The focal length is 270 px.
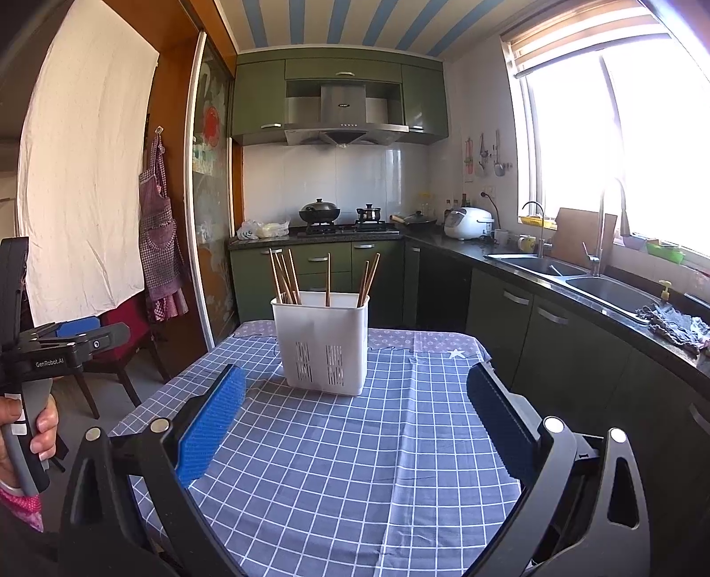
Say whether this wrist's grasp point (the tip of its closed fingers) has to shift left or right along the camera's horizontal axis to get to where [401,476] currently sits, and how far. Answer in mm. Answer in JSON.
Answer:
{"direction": "right", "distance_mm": 58}

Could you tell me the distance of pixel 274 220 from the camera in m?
2.279

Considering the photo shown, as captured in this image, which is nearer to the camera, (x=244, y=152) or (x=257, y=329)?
(x=257, y=329)

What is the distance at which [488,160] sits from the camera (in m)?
1.616

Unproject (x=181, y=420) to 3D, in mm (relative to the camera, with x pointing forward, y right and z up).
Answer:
(69, -56, -41)

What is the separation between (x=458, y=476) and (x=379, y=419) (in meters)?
0.149

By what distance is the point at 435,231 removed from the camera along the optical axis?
6.644 ft

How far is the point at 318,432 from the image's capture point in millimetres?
350

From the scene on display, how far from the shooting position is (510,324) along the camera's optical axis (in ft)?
2.921

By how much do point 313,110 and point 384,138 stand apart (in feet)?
2.276

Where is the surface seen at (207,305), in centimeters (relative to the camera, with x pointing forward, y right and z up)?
(142.5, -83.7, -7.0)

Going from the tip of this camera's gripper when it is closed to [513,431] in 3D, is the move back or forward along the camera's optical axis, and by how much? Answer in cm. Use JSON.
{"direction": "back", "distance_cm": 6.1}

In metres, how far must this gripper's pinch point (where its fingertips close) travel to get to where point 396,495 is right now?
0.229

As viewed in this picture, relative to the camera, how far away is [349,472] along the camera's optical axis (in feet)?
0.923

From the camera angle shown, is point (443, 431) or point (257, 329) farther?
point (257, 329)

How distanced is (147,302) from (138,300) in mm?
64

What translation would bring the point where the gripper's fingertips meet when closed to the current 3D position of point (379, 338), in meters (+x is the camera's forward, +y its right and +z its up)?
(0.493, 0.061, -0.068)

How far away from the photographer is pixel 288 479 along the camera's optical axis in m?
0.269

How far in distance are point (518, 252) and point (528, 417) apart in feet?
4.861

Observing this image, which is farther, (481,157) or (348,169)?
(348,169)

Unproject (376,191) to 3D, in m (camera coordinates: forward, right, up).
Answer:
(2.361, 0.220, 0.921)

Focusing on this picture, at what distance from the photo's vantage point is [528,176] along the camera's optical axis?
4.464 feet

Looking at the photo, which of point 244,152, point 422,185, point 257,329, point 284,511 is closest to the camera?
point 284,511

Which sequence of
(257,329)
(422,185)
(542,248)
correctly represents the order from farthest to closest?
(422,185) > (542,248) > (257,329)

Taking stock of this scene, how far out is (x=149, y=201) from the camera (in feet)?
3.507

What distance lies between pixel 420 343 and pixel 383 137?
198.2 cm

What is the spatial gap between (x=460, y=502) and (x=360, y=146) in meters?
2.537
